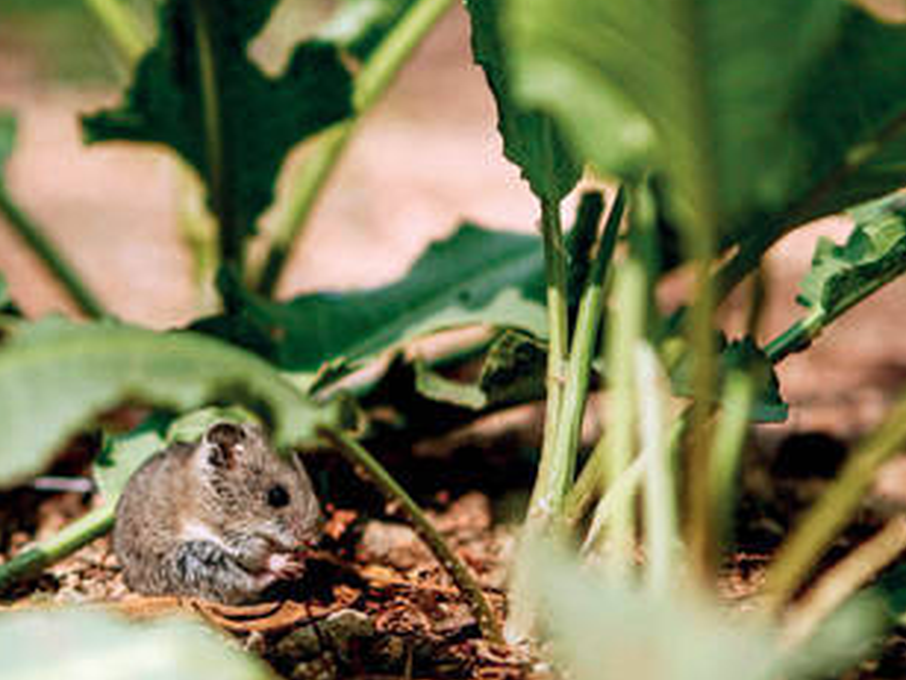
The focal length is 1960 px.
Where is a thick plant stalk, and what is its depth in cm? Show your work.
Location: (572, 360)
Endpoints: (539, 534), (598, 198)
Size in the image = sqrt((598 - 539)^2 + (534 - 198)^2) = 341 px
Physical size ≈ 8.4 cm
Depth = focal length * physical size / size in the image = 1960 * 8.4 / 341 = 48.3 cm
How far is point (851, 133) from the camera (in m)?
0.43
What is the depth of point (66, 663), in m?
0.37
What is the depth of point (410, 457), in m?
0.67
